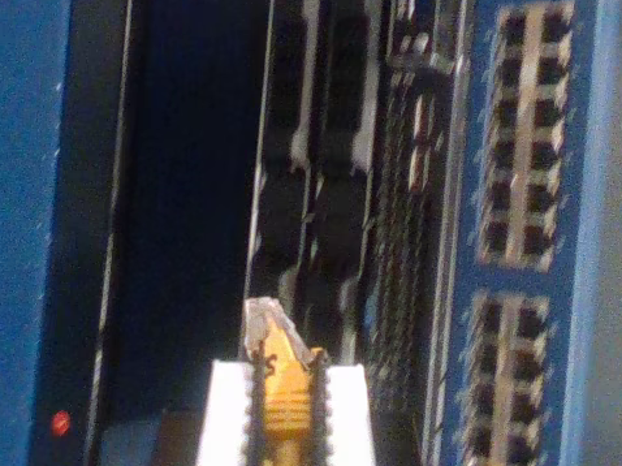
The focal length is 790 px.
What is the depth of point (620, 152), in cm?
28.6
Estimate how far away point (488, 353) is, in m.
0.276
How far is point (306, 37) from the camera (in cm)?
31.5
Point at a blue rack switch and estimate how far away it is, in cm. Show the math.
Pixel: (532, 227)
Edge pixels: (460, 204), (600, 217)
Apparent size = √((600 − 460)² + (217 − 204)²) = 141 px
Physical size ≈ 4.6 cm
Depth = focal length × physical size / apparent size = 790 × 4.6 / 141 = 25.8 cm
